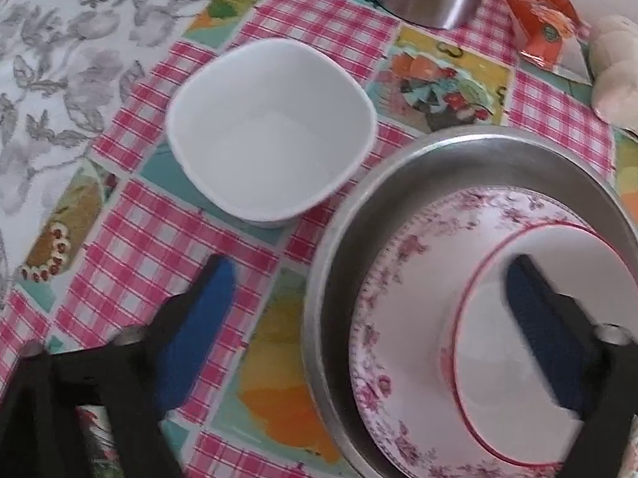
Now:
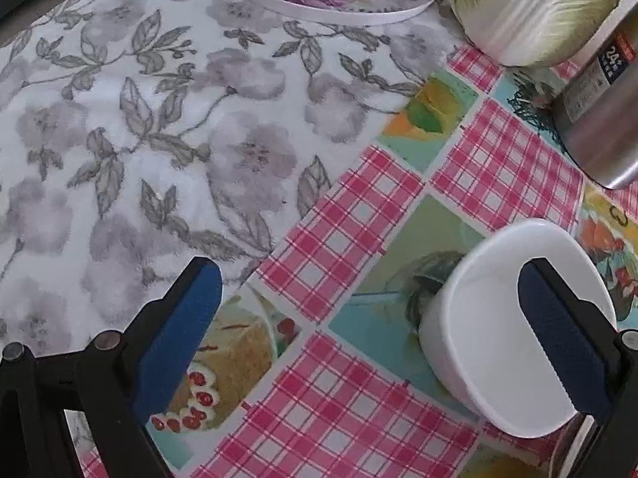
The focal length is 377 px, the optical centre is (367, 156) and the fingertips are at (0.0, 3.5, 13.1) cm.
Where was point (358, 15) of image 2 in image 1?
out of view
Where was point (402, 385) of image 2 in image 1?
[197, 213]
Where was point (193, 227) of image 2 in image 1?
[57, 131]
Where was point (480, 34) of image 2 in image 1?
out of view
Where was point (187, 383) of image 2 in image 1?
[49, 239]
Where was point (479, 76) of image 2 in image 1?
out of view
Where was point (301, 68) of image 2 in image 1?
[131, 7]
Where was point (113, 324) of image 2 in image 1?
[11, 213]
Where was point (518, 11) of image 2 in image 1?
out of view
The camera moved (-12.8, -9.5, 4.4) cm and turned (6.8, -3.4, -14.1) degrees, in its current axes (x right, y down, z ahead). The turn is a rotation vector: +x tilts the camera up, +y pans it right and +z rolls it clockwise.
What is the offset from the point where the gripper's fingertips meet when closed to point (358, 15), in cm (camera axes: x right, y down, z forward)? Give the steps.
Match in image 1: out of view, so can't triangulate
Depth by eye ≈ 32.7 cm
Right of the camera ≈ -0.8 cm
Down from the camera ≈ -12.9 cm
Offset = (right, down, depth) - fingertips = (-0.8, -12.9, 32.7) - (0.0, 3.5, 13.1) = (-0.8, -16.4, 19.6) cm
If I closed now, would that point be between the fingertips? no
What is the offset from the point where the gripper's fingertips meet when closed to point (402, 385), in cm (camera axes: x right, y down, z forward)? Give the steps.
Match in image 1: (197, 213)
Lens distortion: too large to triangulate
Depth by eye ≈ 18.8 cm
Right of the camera ≈ 2.0 cm
Down from the camera ≈ 13.2 cm
Offset = (right, down, depth) - fingertips = (2.0, 13.2, 18.8) - (0.0, 3.5, 13.1) = (2.0, 9.7, 5.7) cm
If I closed now, would that point be between the fingertips? no
